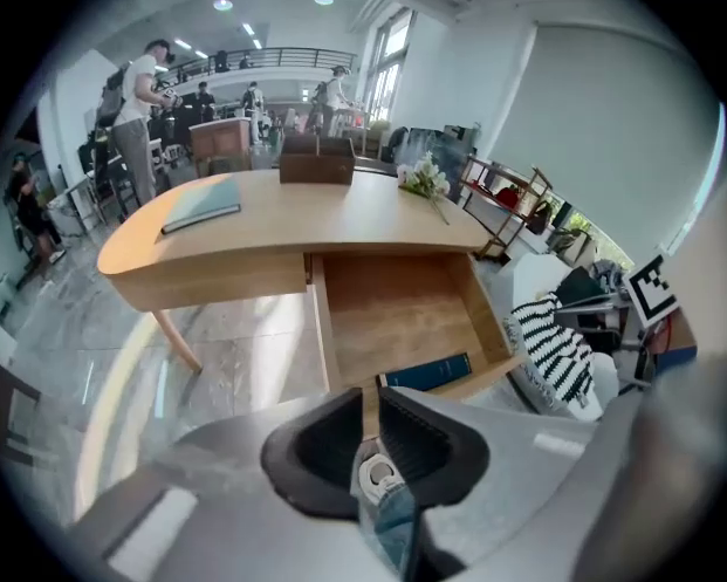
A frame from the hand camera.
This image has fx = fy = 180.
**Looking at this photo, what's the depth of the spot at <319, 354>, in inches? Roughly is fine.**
22in.

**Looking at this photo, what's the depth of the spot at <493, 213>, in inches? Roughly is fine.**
52in.

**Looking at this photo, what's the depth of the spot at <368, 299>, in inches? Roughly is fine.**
13in.

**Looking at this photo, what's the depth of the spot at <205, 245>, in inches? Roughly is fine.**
7in.

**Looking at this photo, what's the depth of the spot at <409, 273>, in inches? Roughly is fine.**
15in.

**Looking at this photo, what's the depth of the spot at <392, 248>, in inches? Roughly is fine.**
10in.

